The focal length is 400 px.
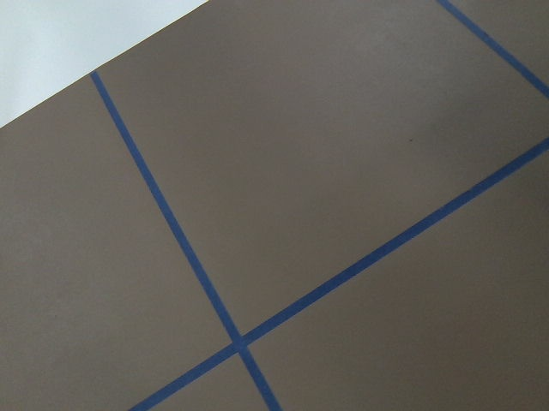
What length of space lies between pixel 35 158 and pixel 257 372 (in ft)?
1.211

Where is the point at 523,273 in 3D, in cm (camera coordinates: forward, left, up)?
(35.8, -22.4, -5.9)

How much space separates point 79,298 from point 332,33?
41.3cm

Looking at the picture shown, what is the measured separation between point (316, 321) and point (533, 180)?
0.813 feet

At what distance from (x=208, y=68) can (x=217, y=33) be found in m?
0.053

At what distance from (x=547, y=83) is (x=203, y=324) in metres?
0.429

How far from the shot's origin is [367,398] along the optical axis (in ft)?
1.139

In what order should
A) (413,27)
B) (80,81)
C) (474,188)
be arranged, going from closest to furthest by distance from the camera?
1. (474,188)
2. (413,27)
3. (80,81)

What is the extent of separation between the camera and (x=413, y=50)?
1.473 feet

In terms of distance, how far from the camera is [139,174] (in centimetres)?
45.6

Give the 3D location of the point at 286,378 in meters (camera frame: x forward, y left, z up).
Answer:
(0.363, -0.010, -0.155)

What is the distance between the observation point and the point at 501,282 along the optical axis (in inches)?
14.13

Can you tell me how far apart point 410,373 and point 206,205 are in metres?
0.256

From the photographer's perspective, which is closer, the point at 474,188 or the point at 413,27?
the point at 474,188

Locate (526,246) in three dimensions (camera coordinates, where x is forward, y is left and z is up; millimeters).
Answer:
(365, -230, -35)

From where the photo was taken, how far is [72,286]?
0.426m

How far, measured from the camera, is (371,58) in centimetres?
45.5

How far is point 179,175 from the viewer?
17.61 inches

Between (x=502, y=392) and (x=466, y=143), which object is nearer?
(x=502, y=392)

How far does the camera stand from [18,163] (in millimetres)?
489

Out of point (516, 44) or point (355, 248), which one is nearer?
point (355, 248)

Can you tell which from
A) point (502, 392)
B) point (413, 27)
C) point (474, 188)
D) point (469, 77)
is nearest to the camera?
point (502, 392)

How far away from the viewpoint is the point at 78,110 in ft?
1.641
